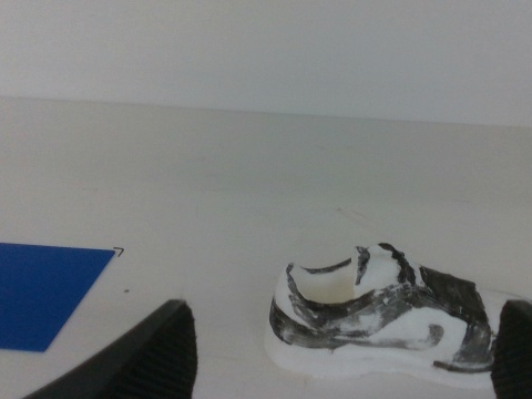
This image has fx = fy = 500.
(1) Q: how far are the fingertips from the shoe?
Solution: About 14.7 cm.
